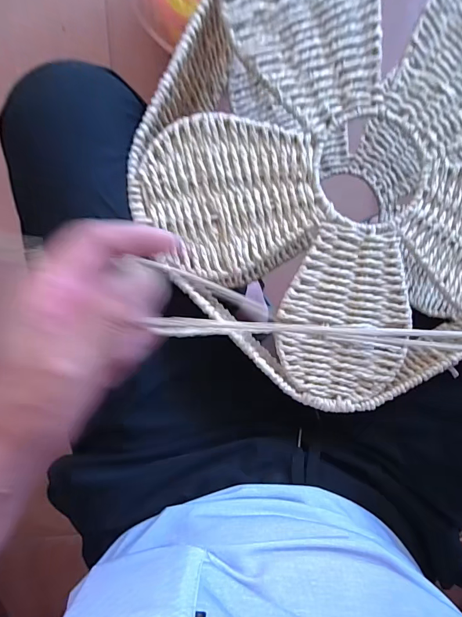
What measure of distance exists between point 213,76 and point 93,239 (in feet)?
0.80

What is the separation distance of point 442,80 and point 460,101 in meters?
0.02

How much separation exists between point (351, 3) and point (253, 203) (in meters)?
0.15

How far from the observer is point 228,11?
0.32 metres

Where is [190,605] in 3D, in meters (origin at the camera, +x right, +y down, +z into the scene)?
(-0.022, 0.172, 0.196)

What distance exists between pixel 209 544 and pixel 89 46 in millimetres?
818

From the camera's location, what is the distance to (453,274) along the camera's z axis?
11.70 inches

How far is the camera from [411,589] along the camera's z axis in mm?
226

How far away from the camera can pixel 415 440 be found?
0.34 meters

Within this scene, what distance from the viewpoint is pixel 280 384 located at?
12.09 inches

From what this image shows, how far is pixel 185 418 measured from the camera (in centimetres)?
34.9

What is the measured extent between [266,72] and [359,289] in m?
0.17

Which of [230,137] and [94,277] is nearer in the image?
[94,277]

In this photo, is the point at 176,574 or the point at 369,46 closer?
the point at 176,574

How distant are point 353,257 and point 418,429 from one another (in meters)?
0.18

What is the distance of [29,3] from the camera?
78.8cm

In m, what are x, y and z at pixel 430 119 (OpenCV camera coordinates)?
(0.156, -0.136, 0.306)

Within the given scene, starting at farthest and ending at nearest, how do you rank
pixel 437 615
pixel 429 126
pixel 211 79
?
pixel 211 79 → pixel 429 126 → pixel 437 615

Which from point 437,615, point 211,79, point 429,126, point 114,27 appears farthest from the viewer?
point 114,27

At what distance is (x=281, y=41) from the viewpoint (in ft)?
1.05

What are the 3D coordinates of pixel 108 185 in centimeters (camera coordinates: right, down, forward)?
(-8.4, -8.1, 32.1)

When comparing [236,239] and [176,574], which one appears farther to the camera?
[236,239]

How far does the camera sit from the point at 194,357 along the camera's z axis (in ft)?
1.21
